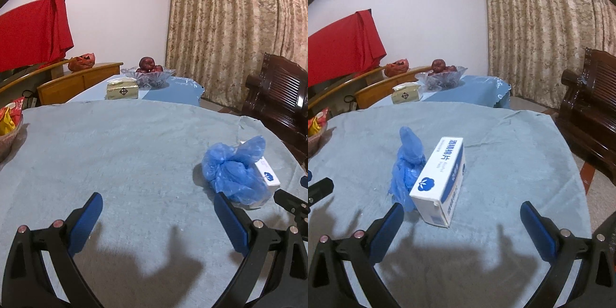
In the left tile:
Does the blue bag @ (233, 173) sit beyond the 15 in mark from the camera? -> no
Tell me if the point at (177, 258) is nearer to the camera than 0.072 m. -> no
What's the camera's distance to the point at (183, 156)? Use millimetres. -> 276
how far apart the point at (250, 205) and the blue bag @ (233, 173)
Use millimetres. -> 63
